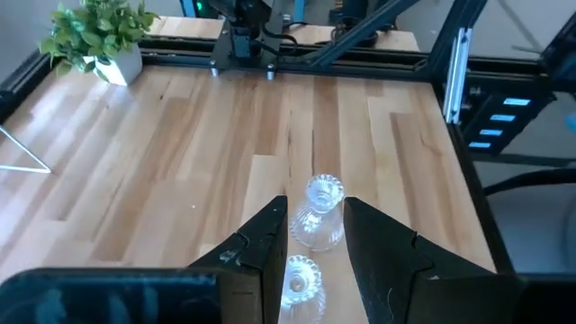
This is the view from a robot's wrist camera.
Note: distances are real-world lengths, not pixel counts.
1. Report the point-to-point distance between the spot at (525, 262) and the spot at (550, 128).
65.2 in
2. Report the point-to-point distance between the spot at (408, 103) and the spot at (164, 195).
17.4 in
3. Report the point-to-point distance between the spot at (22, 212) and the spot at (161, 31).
17.5 in
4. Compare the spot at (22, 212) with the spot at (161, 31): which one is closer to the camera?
the spot at (22, 212)
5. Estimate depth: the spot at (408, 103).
21.1 in
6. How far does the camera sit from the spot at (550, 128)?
68.0 in
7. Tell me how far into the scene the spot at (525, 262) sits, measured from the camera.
22.1 in
